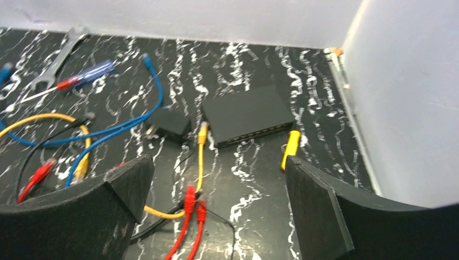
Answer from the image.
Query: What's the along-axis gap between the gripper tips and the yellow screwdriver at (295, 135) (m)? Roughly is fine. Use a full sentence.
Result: The forward offset of the yellow screwdriver at (295, 135) from the gripper's fingertips along the tool axis is 0.19 metres.
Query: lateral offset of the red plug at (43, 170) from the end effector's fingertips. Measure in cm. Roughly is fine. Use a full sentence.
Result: The lateral move that lines the hand up with the red plug at (43, 170) is 29 centimetres left.
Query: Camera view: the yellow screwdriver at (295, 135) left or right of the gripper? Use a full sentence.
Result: Relative to my fingers, the yellow screwdriver at (295, 135) is on my right.
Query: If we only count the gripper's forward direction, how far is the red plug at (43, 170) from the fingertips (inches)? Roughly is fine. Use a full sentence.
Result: Measured along the approach axis, the fingertips are short of the red plug at (43, 170) by 4 inches.
